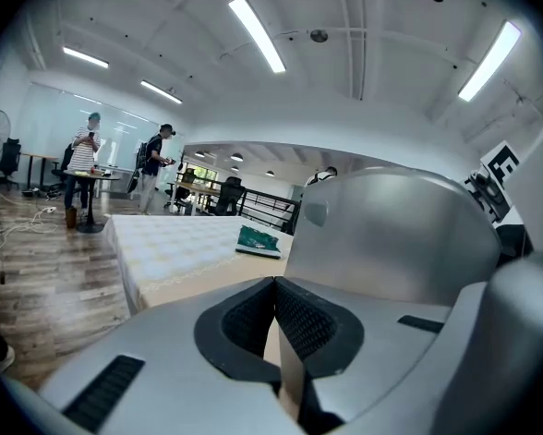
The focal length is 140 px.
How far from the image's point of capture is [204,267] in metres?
0.378

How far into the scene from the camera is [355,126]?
2.349 metres

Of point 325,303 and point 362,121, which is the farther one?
point 362,121

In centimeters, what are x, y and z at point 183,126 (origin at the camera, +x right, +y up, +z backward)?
(-309.8, 313.1, -384.9)

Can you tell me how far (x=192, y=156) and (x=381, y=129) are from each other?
5.866m

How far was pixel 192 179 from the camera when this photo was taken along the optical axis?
366.3cm

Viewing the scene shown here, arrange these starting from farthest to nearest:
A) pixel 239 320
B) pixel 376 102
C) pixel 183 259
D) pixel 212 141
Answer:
1. pixel 212 141
2. pixel 376 102
3. pixel 183 259
4. pixel 239 320

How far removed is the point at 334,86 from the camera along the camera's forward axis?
2255mm

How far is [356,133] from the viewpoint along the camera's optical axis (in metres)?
2.369

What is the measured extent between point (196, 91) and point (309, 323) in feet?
17.855

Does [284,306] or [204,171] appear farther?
[204,171]

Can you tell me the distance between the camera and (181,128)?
383.4cm

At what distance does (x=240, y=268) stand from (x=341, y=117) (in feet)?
11.379

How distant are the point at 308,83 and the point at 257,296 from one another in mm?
4105

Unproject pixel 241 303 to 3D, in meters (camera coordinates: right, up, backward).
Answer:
(-0.017, -0.049, -0.072)

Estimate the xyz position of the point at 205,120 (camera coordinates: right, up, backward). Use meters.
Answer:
(-2.208, 3.202, -3.786)

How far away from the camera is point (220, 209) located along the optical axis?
8.754ft

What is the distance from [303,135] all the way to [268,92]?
5.420 ft

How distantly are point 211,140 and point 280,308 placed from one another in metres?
4.781

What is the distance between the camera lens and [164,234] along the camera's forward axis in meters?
0.473

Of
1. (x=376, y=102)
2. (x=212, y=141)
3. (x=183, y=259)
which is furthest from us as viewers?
(x=212, y=141)

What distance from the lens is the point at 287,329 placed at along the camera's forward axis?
0.083 meters

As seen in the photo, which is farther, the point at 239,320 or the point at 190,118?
the point at 190,118
